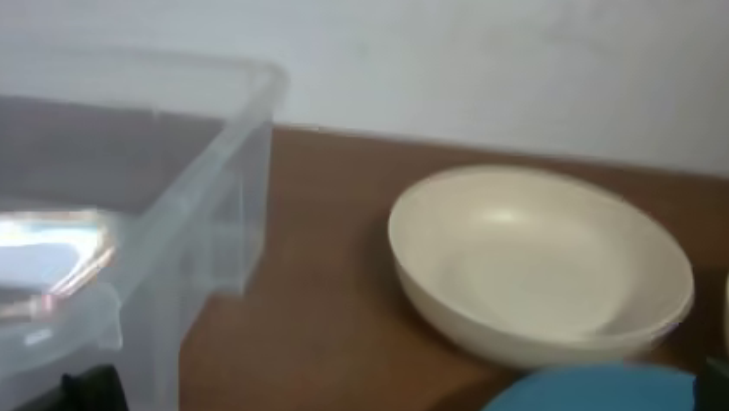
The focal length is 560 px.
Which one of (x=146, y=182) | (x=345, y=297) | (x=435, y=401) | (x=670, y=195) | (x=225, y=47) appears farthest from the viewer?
(x=225, y=47)

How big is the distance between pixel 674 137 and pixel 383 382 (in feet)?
1.459

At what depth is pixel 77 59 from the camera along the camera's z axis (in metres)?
0.398

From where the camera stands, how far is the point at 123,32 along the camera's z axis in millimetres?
616

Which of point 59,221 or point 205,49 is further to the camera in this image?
point 205,49

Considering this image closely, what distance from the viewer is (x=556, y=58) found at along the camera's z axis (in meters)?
0.562

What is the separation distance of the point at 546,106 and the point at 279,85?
332 millimetres

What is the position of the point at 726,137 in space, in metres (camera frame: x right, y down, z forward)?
(0.386, -0.072, 0.572)

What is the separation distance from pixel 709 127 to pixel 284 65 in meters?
0.458

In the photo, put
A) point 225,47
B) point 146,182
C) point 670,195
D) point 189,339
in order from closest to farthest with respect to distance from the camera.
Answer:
point 189,339 < point 146,182 < point 670,195 < point 225,47

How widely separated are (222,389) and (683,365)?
0.930 ft

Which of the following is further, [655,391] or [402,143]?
[402,143]

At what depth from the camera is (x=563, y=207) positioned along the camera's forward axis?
0.448 metres

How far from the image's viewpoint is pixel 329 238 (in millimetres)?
455

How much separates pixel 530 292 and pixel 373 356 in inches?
5.14

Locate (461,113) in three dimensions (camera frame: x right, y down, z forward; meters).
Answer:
(0.107, -0.100, 0.608)

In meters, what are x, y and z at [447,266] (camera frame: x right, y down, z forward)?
(0.063, 0.045, 0.419)

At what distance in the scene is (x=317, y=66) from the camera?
60.7 cm

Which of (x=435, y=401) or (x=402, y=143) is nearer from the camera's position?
(x=435, y=401)

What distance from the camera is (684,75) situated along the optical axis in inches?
21.57

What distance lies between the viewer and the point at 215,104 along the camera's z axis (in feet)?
1.310

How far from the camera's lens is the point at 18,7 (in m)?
0.619

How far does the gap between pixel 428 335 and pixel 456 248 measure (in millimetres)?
90
